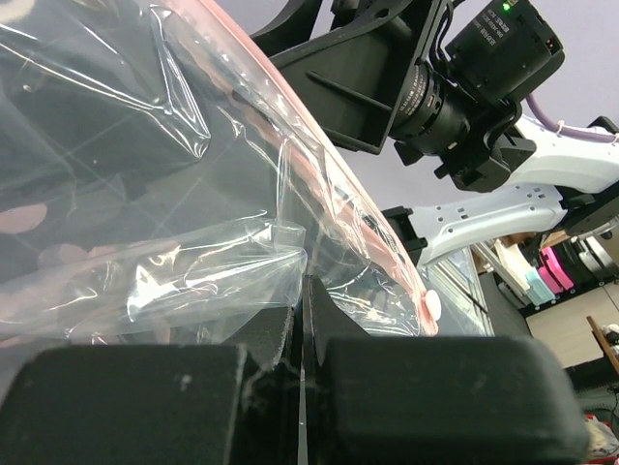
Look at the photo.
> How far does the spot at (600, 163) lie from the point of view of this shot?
39.5 centimetres
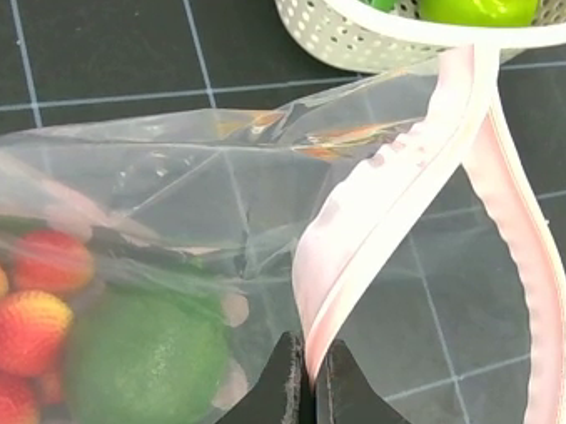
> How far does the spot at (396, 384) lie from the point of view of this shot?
39.3 centimetres
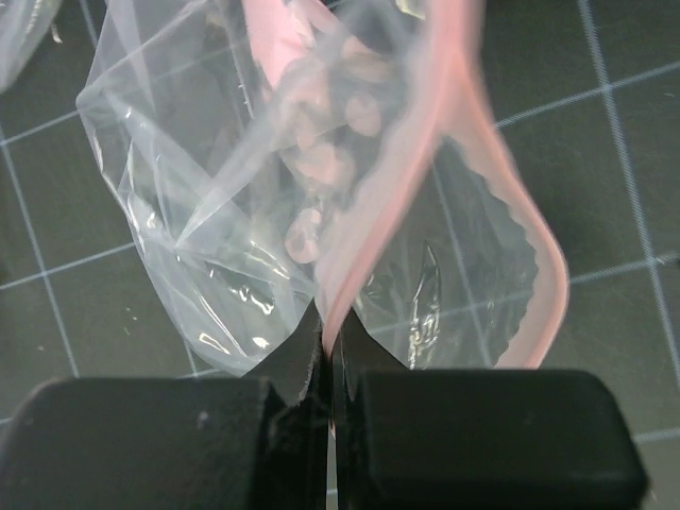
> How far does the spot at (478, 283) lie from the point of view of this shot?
27.0 centimetres
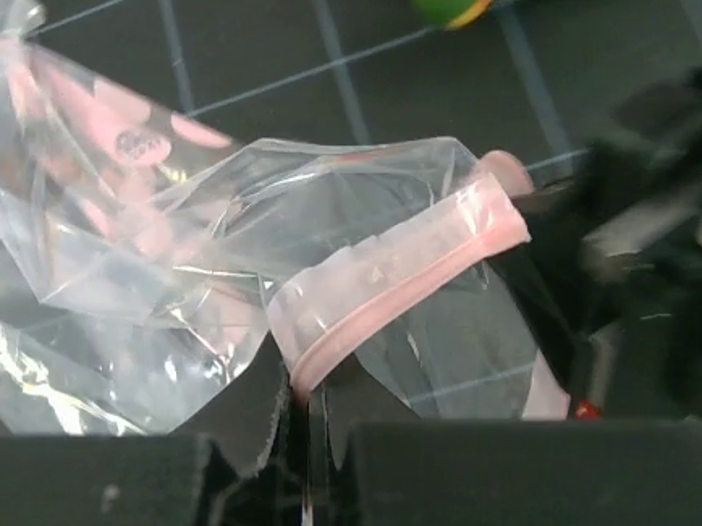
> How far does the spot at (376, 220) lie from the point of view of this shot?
37.8 centimetres
